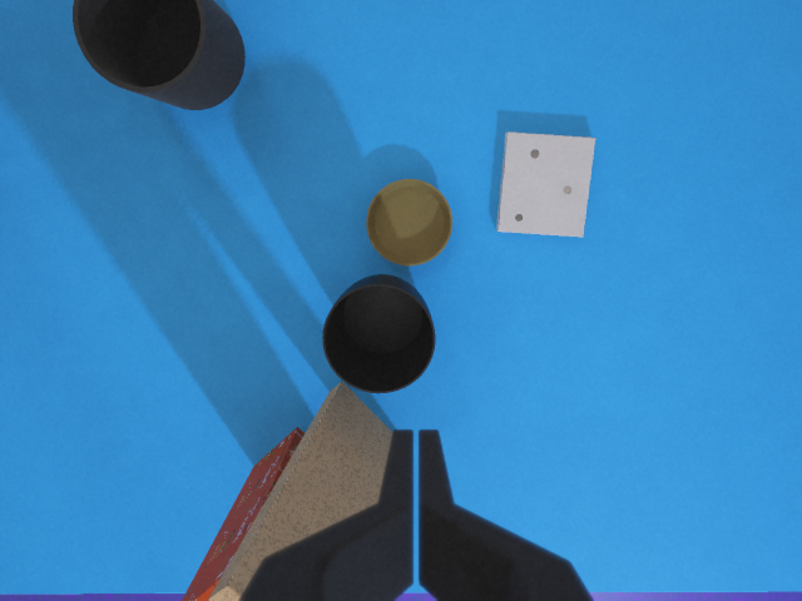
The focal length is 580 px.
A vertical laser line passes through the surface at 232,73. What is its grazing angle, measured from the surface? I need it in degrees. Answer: 0
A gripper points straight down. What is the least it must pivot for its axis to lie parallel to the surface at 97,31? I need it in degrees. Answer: 0
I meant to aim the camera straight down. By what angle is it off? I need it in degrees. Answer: 11
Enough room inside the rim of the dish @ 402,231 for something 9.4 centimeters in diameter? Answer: No
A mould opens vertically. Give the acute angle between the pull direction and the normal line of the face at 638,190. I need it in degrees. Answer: 0
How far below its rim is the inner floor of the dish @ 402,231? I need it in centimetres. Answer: 1.0
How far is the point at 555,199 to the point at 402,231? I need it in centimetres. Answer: 11.3
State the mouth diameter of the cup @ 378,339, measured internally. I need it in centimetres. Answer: 6.9
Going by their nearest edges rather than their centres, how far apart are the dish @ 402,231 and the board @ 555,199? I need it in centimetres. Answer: 3.4
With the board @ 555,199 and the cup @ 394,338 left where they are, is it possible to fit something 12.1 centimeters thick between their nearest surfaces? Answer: No
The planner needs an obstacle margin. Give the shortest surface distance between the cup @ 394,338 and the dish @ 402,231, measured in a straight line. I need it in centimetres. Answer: 0.9
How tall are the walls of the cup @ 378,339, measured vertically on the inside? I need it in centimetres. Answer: 7.1
